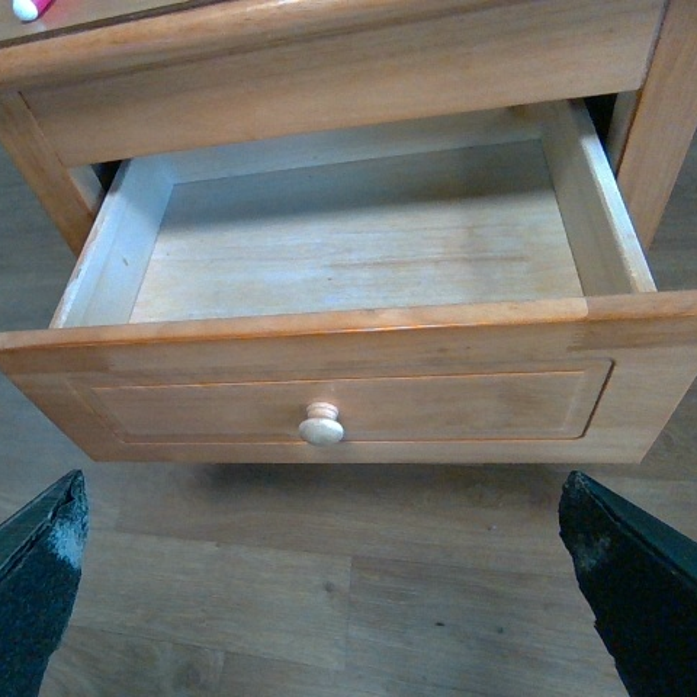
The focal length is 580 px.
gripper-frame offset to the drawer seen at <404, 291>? Right: 91 mm, down: 98 mm and forward: 308 mm
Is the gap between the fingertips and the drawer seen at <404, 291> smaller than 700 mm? Yes
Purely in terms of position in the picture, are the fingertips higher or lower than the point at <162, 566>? Higher
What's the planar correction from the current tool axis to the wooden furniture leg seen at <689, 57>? Right: 218 mm and up: 54 mm
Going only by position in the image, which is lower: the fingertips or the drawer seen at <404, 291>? The fingertips
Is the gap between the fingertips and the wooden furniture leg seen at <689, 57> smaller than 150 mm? No
